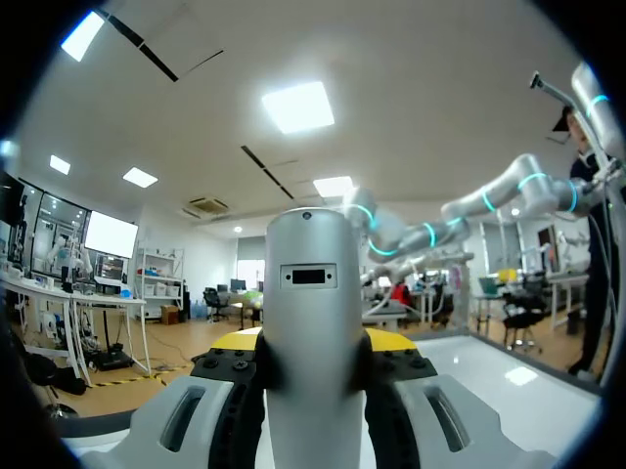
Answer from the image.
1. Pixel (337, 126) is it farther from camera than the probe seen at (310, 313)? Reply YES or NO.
YES
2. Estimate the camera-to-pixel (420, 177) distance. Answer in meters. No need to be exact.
3.0
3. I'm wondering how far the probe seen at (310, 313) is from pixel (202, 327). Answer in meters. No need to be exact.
4.5
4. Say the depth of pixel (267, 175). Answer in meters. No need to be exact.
3.1
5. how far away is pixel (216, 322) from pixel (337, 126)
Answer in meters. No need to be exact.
4.6
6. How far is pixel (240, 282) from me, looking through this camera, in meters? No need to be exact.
5.6
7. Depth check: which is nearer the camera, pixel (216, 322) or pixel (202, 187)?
pixel (202, 187)
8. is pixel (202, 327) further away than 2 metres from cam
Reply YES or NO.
YES
